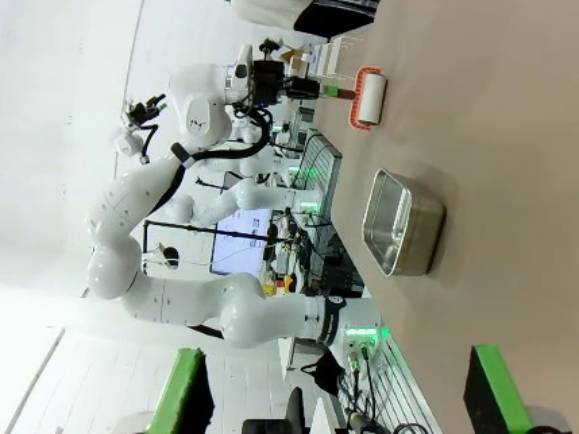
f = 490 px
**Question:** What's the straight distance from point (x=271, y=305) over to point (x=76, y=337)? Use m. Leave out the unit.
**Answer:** 3.13

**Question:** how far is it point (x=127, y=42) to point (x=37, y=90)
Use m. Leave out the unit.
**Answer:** 0.86

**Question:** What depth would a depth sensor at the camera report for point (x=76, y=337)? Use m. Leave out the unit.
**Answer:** 3.66

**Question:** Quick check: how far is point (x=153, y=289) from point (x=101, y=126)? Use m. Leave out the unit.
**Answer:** 3.05

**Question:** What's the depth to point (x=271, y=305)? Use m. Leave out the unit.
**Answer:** 1.14

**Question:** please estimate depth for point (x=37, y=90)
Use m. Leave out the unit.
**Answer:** 3.57

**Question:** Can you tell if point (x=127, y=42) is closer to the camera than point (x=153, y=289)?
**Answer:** no

